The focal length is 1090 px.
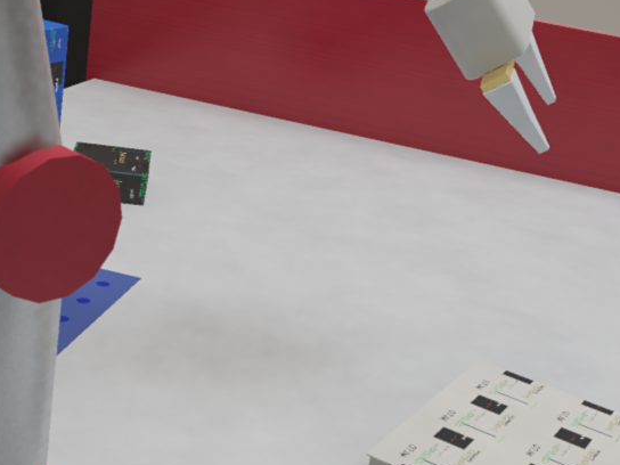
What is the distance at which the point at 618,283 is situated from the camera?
3.357 ft

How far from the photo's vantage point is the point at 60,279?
1.476 feet

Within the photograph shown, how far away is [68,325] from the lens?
769mm

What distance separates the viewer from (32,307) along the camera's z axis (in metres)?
0.46

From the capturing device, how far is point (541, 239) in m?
1.11

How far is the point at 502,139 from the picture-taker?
134.8cm

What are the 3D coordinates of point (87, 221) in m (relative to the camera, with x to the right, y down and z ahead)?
(-0.091, -0.005, 0.449)

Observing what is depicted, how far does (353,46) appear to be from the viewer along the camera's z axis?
136.3 cm

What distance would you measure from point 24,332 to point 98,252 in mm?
45

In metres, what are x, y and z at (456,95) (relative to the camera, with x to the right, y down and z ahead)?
(0.183, -0.171, 1.347)

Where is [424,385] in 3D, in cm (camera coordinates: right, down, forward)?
(8.0, 10.8, 76.4)

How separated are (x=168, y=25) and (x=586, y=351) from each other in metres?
0.78

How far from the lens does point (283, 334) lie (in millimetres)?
808

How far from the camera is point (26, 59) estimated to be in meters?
0.41
